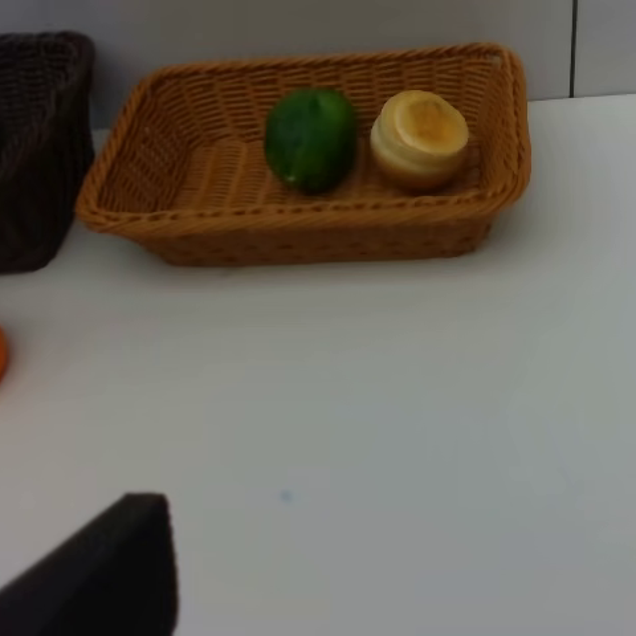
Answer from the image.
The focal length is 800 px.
(1) How far into the scene is the tan basket at (x=180, y=182), counting from the camera? I need it in cm.
Solution: 62.2 centimeters
(2) Length of the tan basket at (x=180, y=182) (longest side)? I need it in cm.
Solution: 29.2 centimeters
(3) Measure how far the dark basket at (x=41, y=149) and the tan basket at (x=180, y=182) are from each other. I need it in cm.
Solution: 11.0 centimeters
